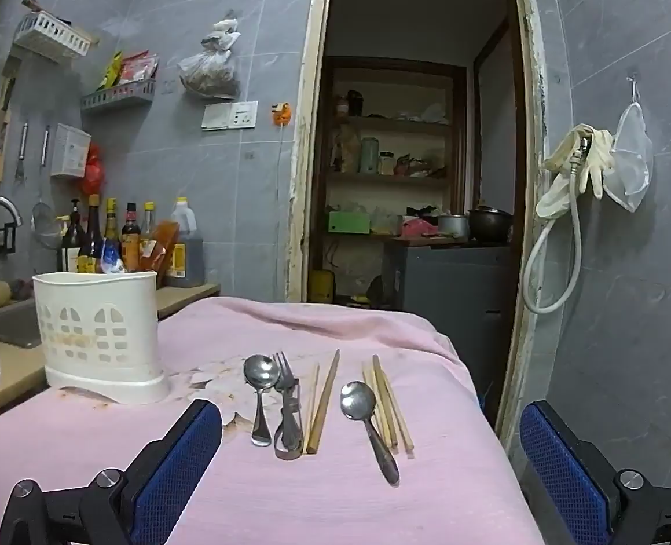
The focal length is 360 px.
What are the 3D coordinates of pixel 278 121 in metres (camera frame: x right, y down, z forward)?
(-0.171, -0.441, 0.966)

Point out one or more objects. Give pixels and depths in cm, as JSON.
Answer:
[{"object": "white slotted utensil holder", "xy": [101, 337], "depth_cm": 30.0}, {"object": "pink cloth", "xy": [325, 537], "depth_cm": 16.6}, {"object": "doorway", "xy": [418, 143], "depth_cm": 224.5}, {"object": "fork", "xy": [288, 405], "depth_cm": 33.7}, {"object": "spoon", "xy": [259, 395], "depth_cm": 35.6}]

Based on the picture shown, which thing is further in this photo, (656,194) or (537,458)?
(656,194)

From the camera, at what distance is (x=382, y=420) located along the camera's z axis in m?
0.290

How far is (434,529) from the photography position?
0.168 meters

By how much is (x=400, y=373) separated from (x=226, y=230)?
76.1cm

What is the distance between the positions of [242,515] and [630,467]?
844 mm

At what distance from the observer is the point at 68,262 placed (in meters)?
0.820

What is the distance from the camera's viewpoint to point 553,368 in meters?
0.970

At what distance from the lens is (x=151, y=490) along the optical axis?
2.47 inches

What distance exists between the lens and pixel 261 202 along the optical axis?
3.277ft

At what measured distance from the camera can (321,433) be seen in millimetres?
286

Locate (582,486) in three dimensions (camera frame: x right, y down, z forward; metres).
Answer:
(0.057, 0.049, 0.057)

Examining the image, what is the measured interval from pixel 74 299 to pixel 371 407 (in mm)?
318

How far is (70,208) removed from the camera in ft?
3.001

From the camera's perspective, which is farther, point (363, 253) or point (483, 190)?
point (363, 253)

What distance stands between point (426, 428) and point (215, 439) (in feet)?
0.760
